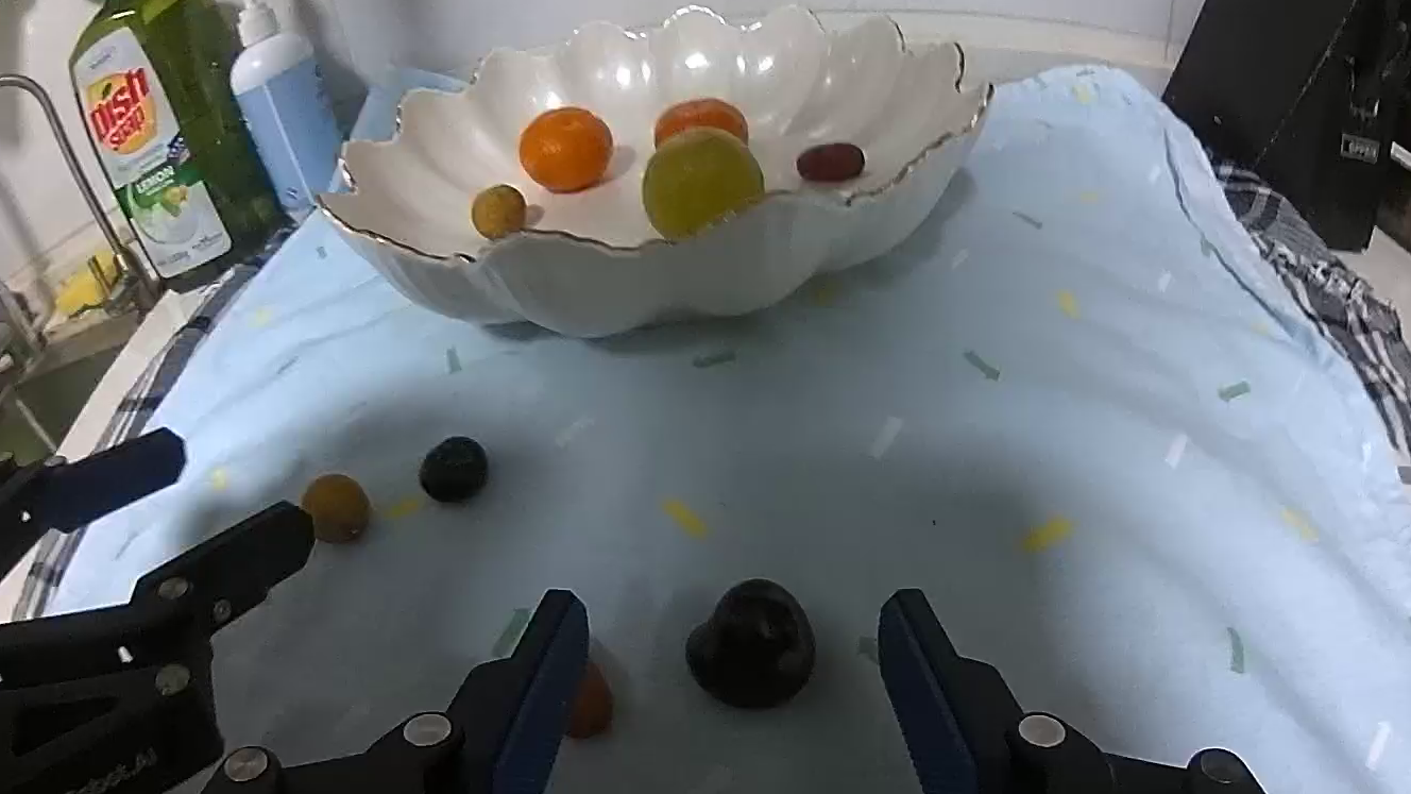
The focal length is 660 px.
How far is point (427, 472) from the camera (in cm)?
19.0
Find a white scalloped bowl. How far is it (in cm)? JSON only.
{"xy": [591, 267], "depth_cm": 16.8}
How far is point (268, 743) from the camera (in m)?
0.14
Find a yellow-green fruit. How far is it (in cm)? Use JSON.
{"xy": [702, 175], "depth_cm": 23.5}
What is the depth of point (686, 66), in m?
0.35
